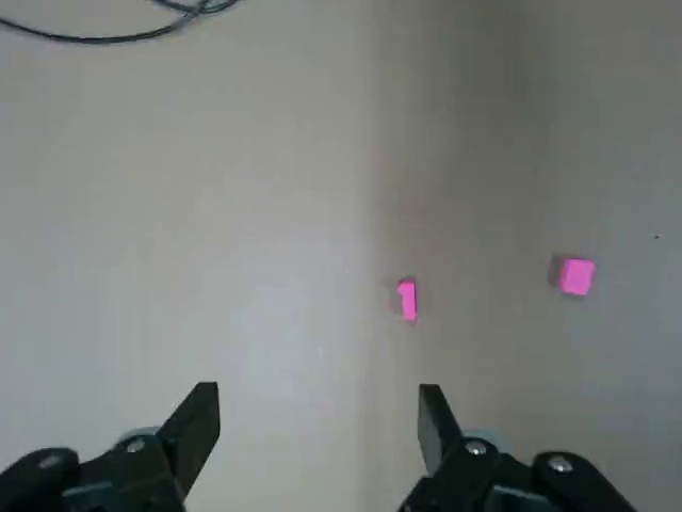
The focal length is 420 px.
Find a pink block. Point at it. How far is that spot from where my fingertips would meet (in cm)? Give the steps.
Where the fingertips would meet: pixel (321, 396), depth: about 15.6 cm
Pink block: pixel (577, 274), depth: about 39.4 cm
Forward = object depth - fingertip depth = 39.4 - 15.6 = 23.8 cm
Right of the fingertips: about 23.3 cm
Down from the fingertips: about -3.8 cm
Total distance = sqrt(forward^2 + right^2 + down^2) = sqrt(23.8^2 + 23.3^2 + (-3.8)^2) = 33.5 cm
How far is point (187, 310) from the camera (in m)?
0.45
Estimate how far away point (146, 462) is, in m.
0.10
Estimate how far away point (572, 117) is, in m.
0.39
